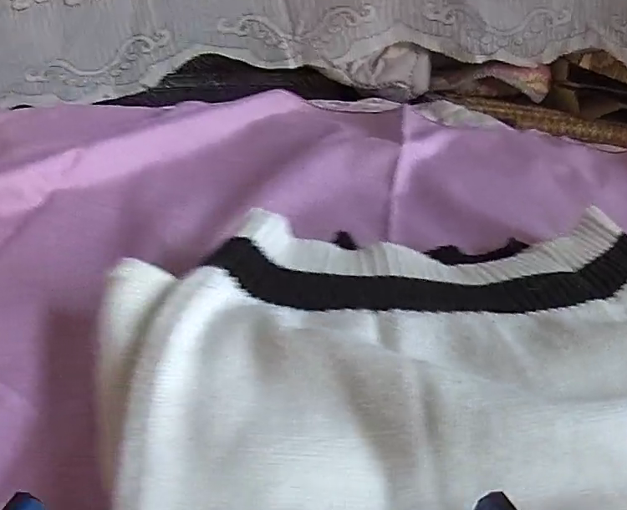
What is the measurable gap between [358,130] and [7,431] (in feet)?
1.123

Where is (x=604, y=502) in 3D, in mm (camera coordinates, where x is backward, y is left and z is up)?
(-143, -105, -79)

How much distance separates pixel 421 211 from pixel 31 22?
18.98 inches

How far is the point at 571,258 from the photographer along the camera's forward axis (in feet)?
0.918

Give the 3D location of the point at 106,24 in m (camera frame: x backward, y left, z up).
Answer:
(-0.511, 0.223, 0.274)

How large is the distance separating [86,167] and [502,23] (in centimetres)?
45.5

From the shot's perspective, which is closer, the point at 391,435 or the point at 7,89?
the point at 391,435

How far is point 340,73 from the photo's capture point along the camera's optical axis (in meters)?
0.562

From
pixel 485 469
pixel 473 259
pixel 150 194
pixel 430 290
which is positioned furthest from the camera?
pixel 150 194

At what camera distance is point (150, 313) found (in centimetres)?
19.9

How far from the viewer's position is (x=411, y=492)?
151 mm

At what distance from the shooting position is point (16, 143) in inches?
15.62

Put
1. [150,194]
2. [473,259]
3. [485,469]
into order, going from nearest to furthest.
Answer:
[485,469], [473,259], [150,194]

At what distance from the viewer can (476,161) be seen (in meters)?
0.392

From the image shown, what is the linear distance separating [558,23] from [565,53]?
3.6 centimetres

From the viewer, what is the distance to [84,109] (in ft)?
1.491

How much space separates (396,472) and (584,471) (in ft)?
0.232

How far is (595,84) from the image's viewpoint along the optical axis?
21.97 inches

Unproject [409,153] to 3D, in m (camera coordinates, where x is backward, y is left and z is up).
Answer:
(-0.389, -0.074, 0.080)

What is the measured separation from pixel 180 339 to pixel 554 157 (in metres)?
0.360

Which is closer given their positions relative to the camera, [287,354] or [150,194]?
[287,354]

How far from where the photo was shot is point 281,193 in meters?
0.346
